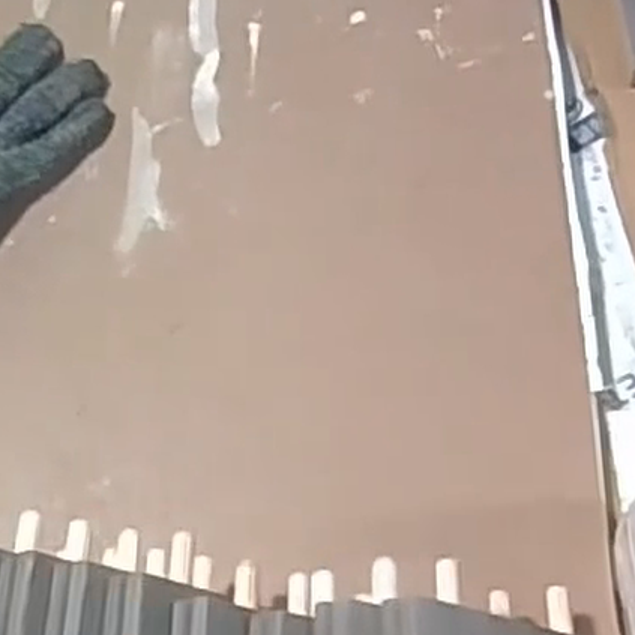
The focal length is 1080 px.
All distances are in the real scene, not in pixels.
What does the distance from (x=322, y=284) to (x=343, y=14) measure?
0.537 ft

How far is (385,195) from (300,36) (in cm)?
10.7

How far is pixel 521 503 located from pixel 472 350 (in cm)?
7.4

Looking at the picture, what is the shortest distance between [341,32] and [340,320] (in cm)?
17.0

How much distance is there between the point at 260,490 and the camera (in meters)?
0.467

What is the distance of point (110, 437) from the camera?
1.567 ft

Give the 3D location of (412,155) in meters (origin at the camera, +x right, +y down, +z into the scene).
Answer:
(0.048, -0.083, 0.548)

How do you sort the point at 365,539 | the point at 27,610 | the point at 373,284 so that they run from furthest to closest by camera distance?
1. the point at 373,284
2. the point at 365,539
3. the point at 27,610

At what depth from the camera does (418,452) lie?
0.478 meters

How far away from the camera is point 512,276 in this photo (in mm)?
514

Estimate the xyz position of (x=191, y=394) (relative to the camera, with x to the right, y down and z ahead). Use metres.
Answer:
(-0.056, 0.034, 0.484)

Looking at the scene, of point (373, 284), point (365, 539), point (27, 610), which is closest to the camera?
point (27, 610)

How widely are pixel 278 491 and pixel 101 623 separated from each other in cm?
13.4

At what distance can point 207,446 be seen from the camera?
474 mm

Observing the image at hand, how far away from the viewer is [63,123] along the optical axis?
0.541m

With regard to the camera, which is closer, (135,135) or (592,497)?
(592,497)

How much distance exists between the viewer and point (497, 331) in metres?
0.504

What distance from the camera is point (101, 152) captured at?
546 mm

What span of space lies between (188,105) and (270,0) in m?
0.084

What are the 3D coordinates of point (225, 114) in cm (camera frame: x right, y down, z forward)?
(-4.8, -10.5, 55.5)

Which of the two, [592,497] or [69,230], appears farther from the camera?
[69,230]

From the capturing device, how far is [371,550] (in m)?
0.458
